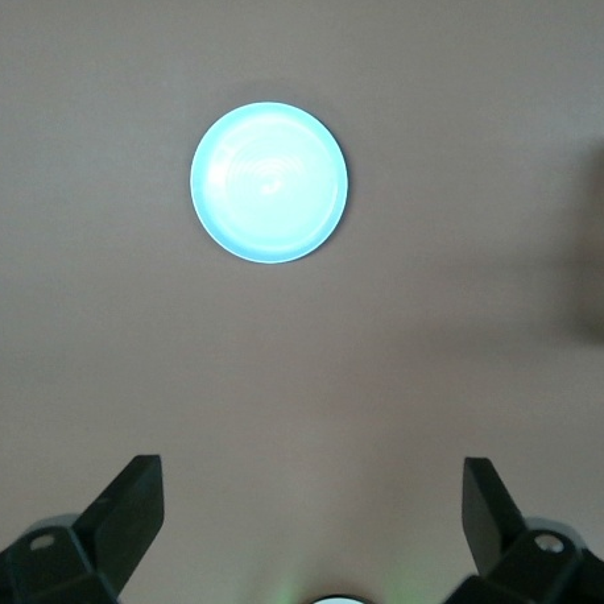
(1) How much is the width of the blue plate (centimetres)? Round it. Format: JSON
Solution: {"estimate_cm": 19}
